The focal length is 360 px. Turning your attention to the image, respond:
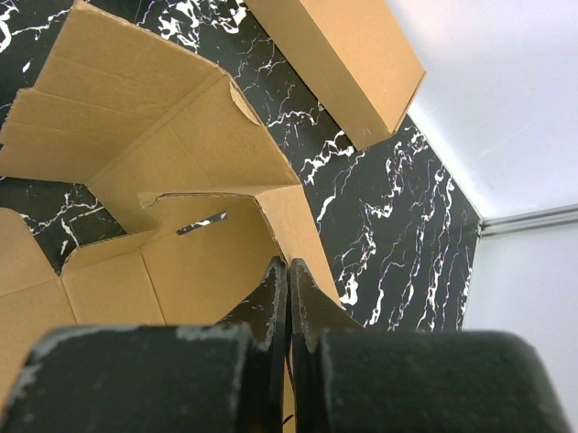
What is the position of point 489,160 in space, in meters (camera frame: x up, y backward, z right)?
(0.105, -0.668, 0.378)

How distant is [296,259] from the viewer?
144mm

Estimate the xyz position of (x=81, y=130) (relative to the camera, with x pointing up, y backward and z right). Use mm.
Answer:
(48, -199, -115)

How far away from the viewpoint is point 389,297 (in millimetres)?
492

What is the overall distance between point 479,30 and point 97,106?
1.794 ft

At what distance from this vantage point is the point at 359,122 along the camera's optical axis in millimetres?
476

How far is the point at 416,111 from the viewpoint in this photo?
636mm

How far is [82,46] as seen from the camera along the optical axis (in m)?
0.139

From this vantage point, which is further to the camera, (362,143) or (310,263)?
(362,143)

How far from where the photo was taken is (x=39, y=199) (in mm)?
260

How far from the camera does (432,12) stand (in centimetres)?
52.4

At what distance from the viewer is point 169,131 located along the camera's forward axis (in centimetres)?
20.2

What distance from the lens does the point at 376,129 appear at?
1.543ft

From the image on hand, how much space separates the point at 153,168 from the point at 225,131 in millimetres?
73

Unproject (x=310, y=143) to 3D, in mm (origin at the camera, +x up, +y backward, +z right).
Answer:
(92, -454, 27)

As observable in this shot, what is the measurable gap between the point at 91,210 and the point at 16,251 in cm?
5.7

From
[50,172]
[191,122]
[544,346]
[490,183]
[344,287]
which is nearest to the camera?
[191,122]

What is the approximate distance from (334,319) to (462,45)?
594mm

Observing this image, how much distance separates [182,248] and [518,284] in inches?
25.30

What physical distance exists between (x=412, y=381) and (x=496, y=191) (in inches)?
31.42

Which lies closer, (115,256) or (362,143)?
(115,256)

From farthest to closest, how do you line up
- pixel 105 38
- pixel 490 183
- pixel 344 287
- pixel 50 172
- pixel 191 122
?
1. pixel 490 183
2. pixel 344 287
3. pixel 50 172
4. pixel 191 122
5. pixel 105 38
